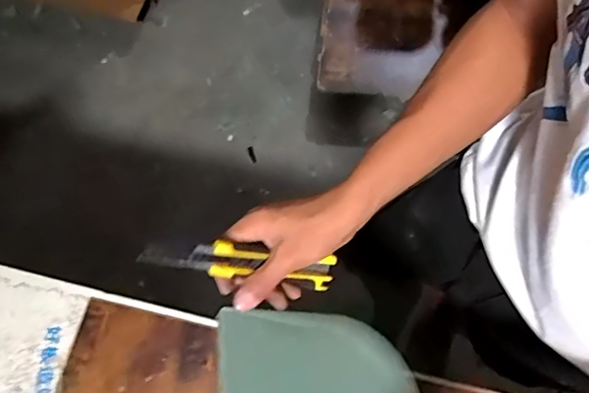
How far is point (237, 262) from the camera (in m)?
0.430
